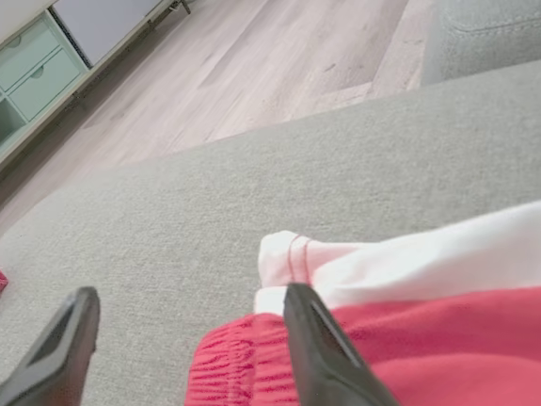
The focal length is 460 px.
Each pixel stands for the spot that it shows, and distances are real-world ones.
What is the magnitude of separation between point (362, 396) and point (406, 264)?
0.050 meters

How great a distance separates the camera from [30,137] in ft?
6.401

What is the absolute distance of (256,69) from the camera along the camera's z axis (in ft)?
5.279

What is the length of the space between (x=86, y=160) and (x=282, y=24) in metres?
0.900

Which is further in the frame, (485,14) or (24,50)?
(24,50)

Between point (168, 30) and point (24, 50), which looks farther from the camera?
point (168, 30)

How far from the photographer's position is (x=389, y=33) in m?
1.336

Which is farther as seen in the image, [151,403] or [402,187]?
[402,187]

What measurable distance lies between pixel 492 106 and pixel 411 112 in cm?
4.2

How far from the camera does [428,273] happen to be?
0.386 ft

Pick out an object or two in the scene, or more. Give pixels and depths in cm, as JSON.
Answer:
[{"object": "low cabinet", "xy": [6, 104], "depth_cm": 189.0}]

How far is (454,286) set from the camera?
0.117m

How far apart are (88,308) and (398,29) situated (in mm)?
1363

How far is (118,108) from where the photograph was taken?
209.9 cm

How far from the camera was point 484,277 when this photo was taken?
0.385 feet

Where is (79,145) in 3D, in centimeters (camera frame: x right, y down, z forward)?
(-82.2, -25.5, 194.5)

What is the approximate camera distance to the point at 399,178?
0.743 ft

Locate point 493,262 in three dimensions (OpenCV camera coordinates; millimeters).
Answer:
(51, 14, 117)
